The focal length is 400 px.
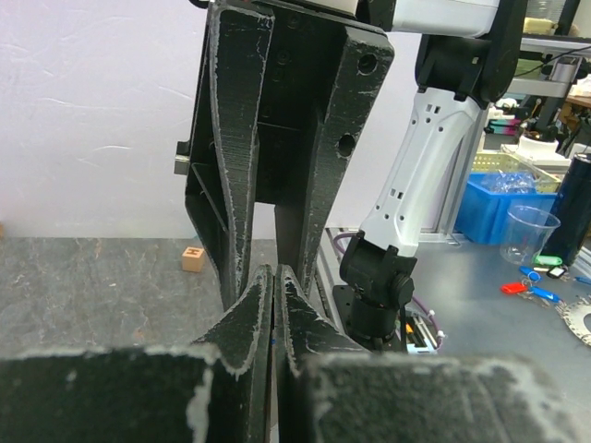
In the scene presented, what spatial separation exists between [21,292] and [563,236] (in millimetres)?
932

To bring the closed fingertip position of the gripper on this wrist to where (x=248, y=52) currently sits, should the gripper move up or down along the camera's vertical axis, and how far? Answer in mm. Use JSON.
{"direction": "up", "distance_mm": 81}

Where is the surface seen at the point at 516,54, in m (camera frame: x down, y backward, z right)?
(-0.175, -0.426, 0.232)

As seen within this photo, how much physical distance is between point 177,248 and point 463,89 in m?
0.526

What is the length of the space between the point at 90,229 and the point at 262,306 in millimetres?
778

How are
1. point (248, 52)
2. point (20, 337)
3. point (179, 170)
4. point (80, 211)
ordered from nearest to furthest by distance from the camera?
point (248, 52) → point (179, 170) → point (20, 337) → point (80, 211)

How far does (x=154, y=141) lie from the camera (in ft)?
2.333

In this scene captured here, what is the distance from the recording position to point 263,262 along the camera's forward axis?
2.366ft

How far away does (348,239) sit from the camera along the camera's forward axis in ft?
2.670

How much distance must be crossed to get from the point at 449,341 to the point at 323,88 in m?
0.506

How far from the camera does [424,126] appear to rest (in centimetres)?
45.2

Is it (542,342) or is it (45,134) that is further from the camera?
(45,134)

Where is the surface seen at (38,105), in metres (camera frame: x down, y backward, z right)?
(-0.197, -0.657, -0.437)

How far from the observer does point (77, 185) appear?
72.8 centimetres

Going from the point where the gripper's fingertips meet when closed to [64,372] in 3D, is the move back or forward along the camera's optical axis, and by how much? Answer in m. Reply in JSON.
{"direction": "back", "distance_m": 0.118}

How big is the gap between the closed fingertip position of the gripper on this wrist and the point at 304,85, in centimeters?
8.0

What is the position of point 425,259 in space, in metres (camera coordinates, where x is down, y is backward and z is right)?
(0.072, -0.765, 0.245)

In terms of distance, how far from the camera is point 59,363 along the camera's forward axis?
0.032 meters

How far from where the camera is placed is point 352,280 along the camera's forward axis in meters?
0.507

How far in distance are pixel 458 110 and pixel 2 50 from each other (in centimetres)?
68.4

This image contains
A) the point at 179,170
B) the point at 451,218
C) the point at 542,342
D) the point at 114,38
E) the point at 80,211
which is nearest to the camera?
the point at 179,170

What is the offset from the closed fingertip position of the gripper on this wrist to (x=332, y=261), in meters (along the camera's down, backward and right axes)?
(0.054, -0.580, 0.075)

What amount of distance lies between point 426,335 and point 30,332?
0.540 metres

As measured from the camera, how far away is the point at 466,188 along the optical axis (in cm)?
82.7

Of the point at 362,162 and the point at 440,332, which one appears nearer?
the point at 440,332

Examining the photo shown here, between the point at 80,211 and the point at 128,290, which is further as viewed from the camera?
the point at 80,211

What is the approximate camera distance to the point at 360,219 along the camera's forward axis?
2.790ft
